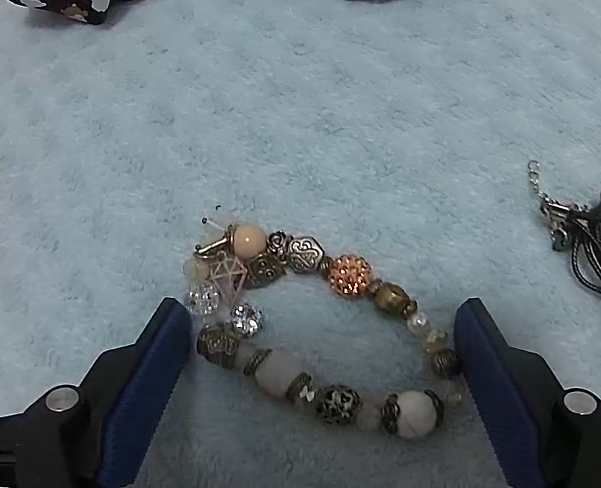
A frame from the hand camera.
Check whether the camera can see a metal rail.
nope
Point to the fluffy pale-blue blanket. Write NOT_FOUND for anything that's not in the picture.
column 579, row 51
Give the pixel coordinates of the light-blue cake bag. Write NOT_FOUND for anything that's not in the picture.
NOT_FOUND
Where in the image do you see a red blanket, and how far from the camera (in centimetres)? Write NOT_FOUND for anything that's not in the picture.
NOT_FOUND
